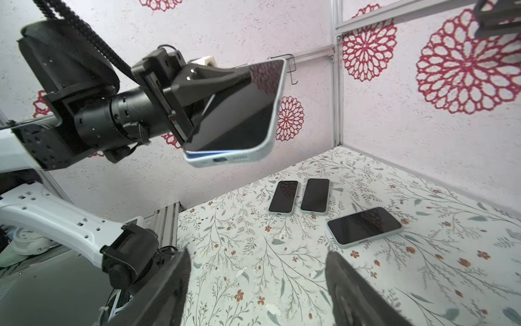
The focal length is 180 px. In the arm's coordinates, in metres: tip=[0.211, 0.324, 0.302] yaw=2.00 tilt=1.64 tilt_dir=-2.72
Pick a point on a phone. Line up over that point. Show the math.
Phone: pixel (239, 113)
Spot straight below the gripper: below the image
Error right in the image ≈ -0.001 m
Error up in the image ≈ 0.092 m
Image right, in the arm's axes = (cos(yaw), sin(yaw)) = (cos(2.00), sin(2.00)) = (-0.416, 0.909)
Image up, in the arm's axes = (-sin(yaw), cos(yaw)) = (-0.909, -0.416)
Move = error right × image right + error up × image up = -0.001 × (-0.416, 0.909) + 0.092 × (-0.909, -0.416) = (-0.083, -0.039) m
Target = tip + move = (0.211, 0.324) + (-0.083, -0.039) = (0.128, 0.285) m
Distance to move = √((-0.083)² + (-0.039)²) = 0.092 m
Already lined up (within 0.02 m)? 0.092 ≥ 0.02, so no
